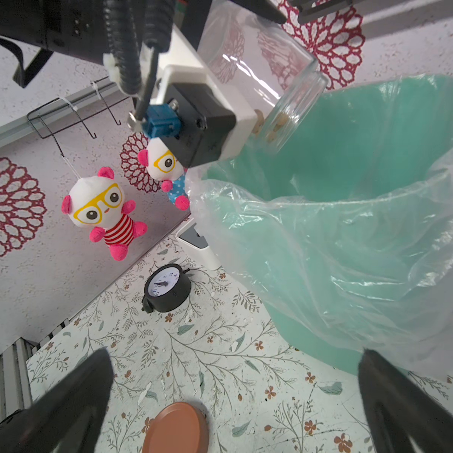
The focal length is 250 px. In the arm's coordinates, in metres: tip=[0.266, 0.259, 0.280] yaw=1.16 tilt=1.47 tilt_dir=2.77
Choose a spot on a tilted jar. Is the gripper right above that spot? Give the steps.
Tilted jar: pixel (264, 67)
Where the gripper would land: below the image
Error right in the image ≈ 0.047 m
Error up in the image ≈ 0.162 m
Image right, in the arm's axes = (cos(yaw), sin(yaw)) = (cos(1.16), sin(1.16)) = (0.399, 0.917)
Image up, in the arm's axes = (-sin(yaw), cos(yaw)) = (-0.917, 0.399)
Move = error right × image right + error up × image up = 0.047 × (0.399, 0.917) + 0.162 × (-0.917, 0.399) = (-0.130, 0.108) m
Target = tip + move = (0.266, 0.259) + (-0.130, 0.108) = (0.136, 0.367) m
Distance to move = √((-0.130)² + 0.108²) = 0.169 m
Lined up (within 0.02 m)? 0.169 ≥ 0.02, so no
